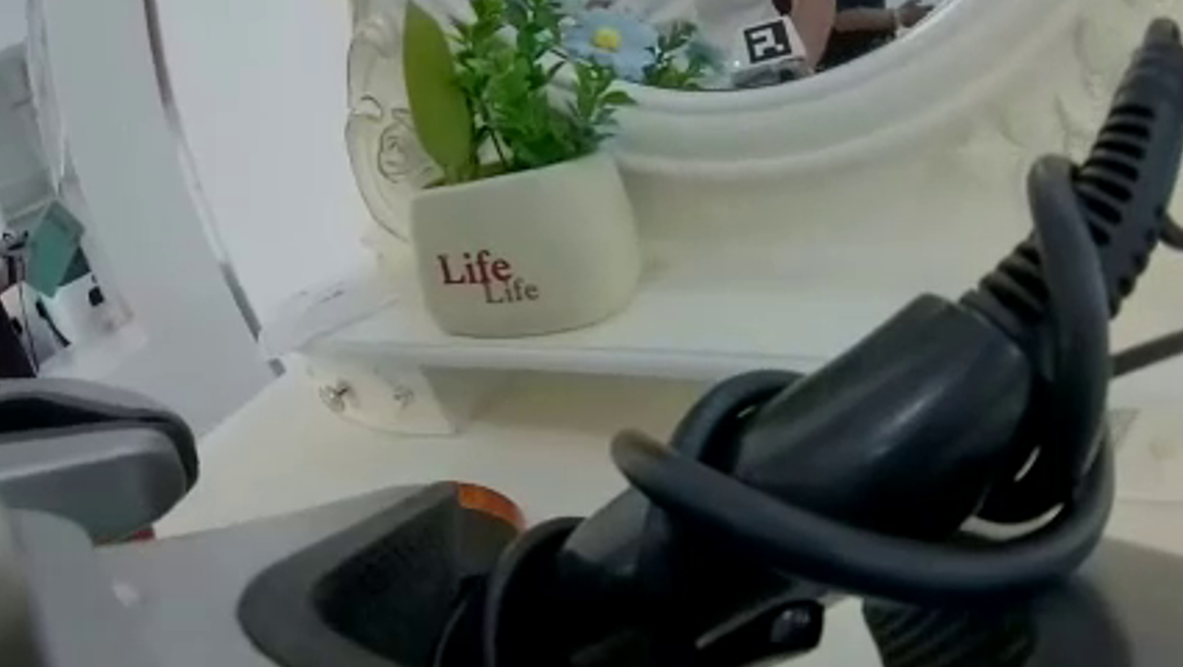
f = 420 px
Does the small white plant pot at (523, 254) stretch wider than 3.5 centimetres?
yes
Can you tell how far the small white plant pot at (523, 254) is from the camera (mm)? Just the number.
182
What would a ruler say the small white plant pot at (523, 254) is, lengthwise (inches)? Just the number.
4.4
